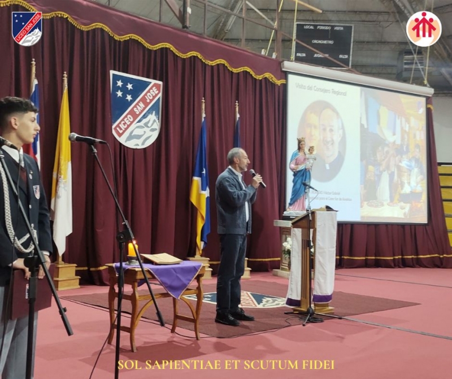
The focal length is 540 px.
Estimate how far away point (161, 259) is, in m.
3.545
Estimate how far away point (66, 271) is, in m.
5.754
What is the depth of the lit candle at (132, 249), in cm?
348.4
